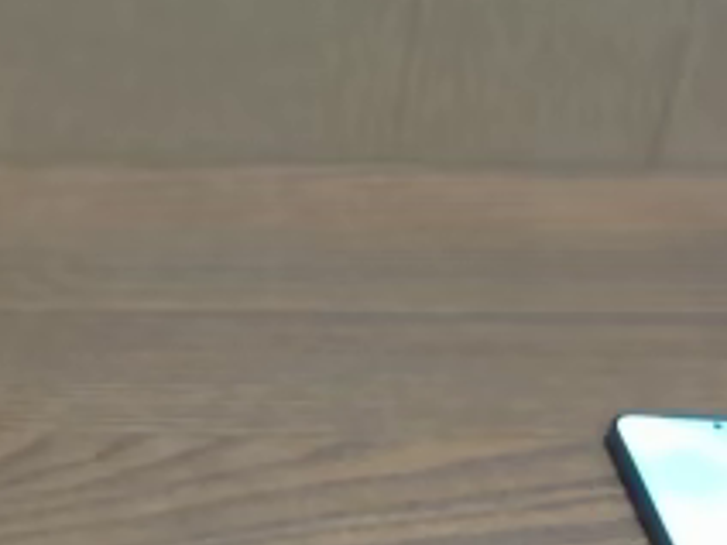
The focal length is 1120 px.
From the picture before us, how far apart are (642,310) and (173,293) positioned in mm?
205

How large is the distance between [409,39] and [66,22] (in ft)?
0.601

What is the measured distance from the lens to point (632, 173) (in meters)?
0.669

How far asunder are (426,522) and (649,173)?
0.349 m

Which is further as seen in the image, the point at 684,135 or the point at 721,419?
the point at 684,135

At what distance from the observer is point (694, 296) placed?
1.791 feet

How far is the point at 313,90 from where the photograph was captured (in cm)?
62.3

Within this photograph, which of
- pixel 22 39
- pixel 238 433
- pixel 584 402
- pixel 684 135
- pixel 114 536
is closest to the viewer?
pixel 114 536

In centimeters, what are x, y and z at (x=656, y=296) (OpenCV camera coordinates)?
(12.6, 1.1, 54.2)

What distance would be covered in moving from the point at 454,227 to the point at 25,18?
24.7 cm

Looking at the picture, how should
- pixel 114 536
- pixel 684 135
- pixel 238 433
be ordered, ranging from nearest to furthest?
pixel 114 536 < pixel 238 433 < pixel 684 135

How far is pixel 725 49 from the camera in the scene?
66.2 cm

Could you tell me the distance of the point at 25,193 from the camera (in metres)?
0.564

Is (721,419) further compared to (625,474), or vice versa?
(721,419)

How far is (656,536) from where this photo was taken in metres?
0.383

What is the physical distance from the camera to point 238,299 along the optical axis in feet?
1.614

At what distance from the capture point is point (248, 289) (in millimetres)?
503

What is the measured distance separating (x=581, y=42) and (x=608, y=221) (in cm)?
10.3

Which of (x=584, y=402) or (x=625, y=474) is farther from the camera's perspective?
(x=584, y=402)

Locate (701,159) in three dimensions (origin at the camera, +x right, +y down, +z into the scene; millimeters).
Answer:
(183, -63, 689)

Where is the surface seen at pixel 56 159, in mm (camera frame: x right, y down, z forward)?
(-170, -64, 605)

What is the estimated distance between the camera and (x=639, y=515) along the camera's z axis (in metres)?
0.397

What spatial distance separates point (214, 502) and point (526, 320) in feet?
0.619
